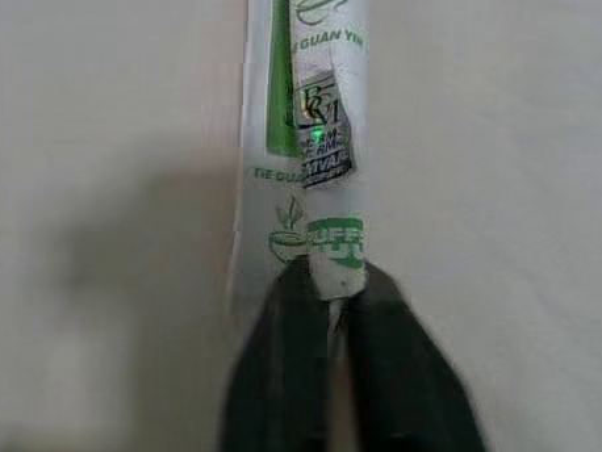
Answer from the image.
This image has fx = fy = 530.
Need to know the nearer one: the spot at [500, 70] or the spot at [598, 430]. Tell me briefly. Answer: The spot at [598, 430].
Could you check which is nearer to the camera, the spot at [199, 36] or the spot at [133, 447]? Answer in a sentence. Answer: That's the spot at [133, 447].
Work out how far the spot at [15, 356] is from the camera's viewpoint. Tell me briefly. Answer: Close to 105 mm.
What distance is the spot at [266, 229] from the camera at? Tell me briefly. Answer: 109 mm or so.
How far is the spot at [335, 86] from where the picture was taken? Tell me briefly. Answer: Roughly 97 mm.
